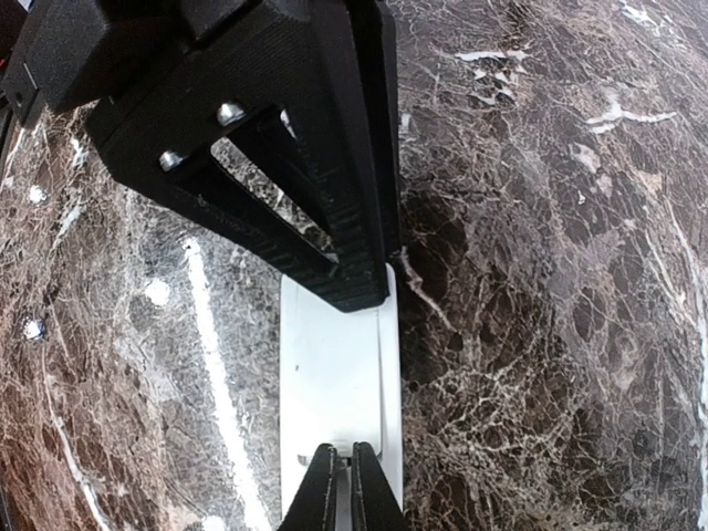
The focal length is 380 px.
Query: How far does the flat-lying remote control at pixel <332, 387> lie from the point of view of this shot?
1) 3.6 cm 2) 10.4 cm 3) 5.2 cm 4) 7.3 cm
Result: 2)
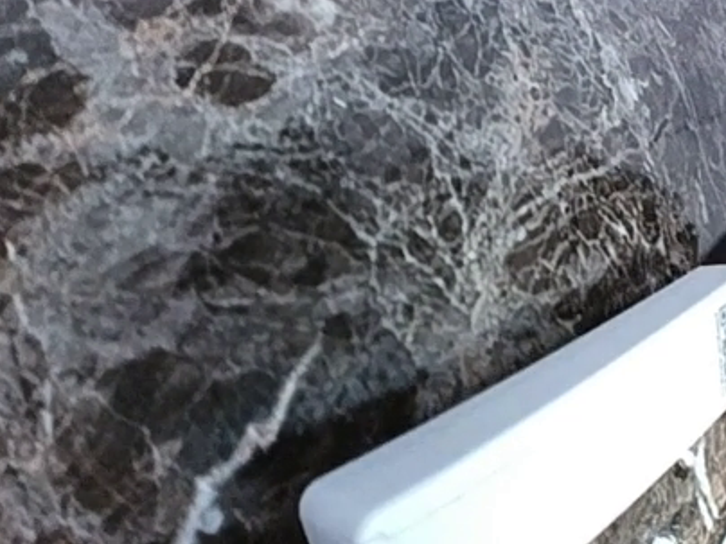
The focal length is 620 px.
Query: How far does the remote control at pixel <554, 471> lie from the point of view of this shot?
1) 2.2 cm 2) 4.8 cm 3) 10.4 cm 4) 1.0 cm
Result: 3)
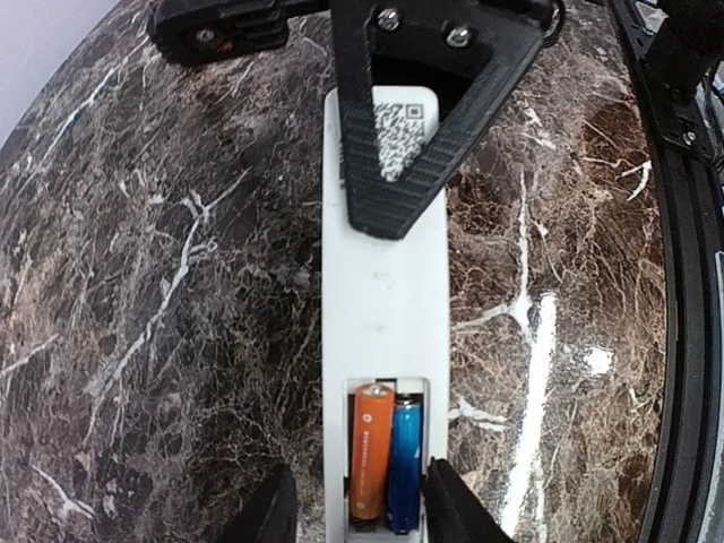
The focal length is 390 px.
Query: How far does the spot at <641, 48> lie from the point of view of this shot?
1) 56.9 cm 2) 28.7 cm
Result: 2)
